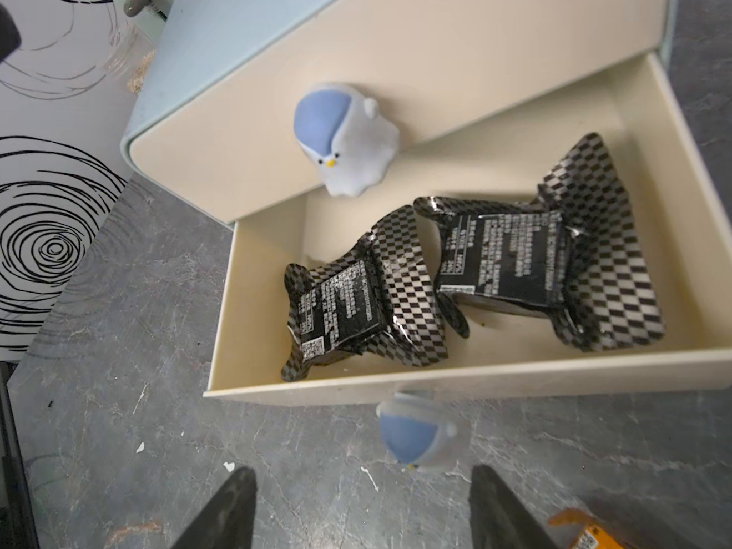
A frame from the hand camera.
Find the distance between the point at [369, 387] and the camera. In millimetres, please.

121

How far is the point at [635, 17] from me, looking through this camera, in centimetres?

9.2

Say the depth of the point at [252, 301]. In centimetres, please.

17.9

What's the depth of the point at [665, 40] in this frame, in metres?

0.097

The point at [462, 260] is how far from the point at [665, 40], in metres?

0.082

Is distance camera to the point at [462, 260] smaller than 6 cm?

No

